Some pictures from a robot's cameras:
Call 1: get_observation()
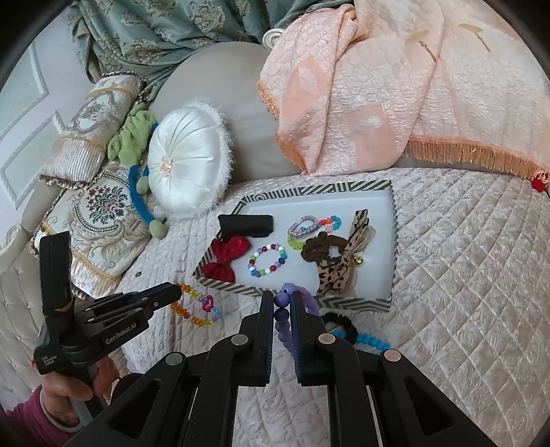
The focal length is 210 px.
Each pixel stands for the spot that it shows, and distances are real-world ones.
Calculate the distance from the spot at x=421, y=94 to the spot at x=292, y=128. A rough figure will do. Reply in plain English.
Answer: Approximately 30 centimeters.
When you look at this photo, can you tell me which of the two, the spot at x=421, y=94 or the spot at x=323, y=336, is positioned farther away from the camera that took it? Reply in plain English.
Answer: The more distant is the spot at x=421, y=94.
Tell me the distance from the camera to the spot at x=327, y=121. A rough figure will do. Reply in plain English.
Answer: The camera is 41 centimeters from the spot at x=327, y=121.
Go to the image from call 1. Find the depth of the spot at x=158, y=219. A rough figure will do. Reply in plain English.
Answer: It's 71 centimeters away.
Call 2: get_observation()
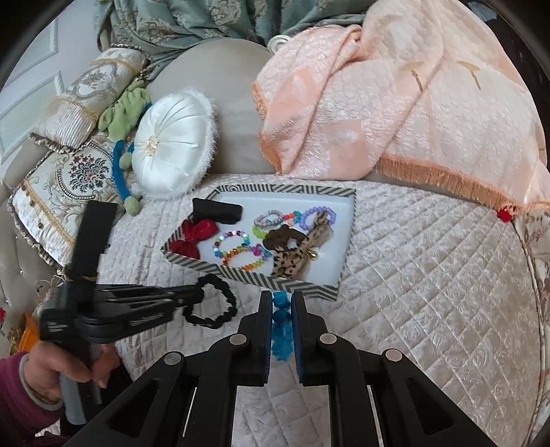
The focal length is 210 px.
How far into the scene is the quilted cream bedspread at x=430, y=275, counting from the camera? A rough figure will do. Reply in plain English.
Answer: 26 centimeters from the camera.
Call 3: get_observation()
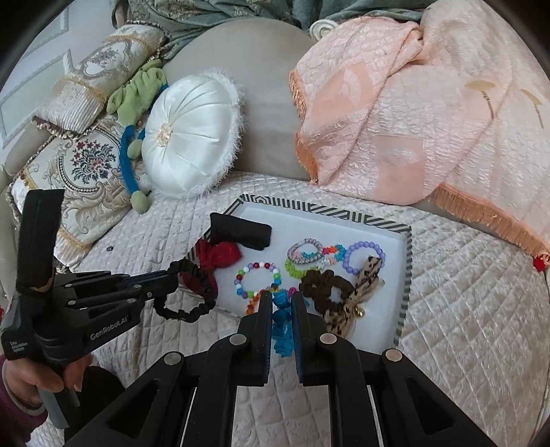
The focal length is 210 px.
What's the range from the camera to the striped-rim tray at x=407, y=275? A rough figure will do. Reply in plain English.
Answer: The striped-rim tray at x=407, y=275 sits about 25 centimeters away.
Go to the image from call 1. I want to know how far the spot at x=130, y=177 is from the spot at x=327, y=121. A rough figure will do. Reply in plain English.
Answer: approx 73 centimeters
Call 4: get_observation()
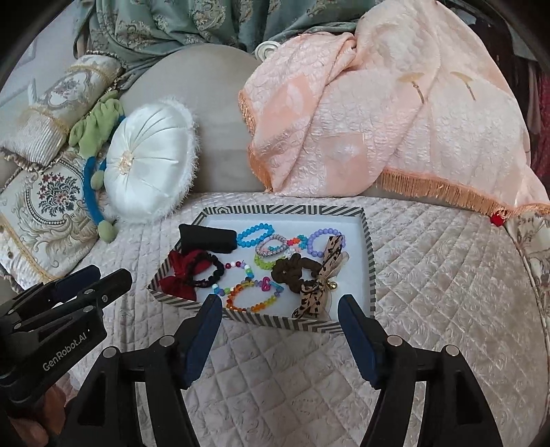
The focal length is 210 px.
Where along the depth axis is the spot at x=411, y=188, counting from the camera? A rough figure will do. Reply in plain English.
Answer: It's roughly 39 centimeters from the lens.
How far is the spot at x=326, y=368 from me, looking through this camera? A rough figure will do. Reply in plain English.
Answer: Approximately 21 centimeters.
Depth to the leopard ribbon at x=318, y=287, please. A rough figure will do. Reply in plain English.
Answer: 26 centimeters.
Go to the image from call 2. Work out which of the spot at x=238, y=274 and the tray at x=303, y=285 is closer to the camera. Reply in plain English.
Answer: Should be the tray at x=303, y=285.
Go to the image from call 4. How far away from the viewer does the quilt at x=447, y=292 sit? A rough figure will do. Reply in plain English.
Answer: Roughly 24 centimeters from the viewpoint.
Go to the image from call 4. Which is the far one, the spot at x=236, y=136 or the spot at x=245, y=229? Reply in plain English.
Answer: The spot at x=236, y=136 is the more distant one.
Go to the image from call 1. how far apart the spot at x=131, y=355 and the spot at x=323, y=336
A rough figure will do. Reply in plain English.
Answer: Just about 55 centimeters.
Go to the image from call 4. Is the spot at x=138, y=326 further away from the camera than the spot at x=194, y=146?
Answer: no
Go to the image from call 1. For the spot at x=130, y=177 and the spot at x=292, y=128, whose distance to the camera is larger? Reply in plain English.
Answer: The spot at x=130, y=177 is farther.
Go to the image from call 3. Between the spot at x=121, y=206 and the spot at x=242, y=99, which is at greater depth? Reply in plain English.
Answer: My answer is the spot at x=121, y=206.
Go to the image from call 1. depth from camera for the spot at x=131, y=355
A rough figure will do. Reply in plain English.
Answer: 39 centimeters from the camera.
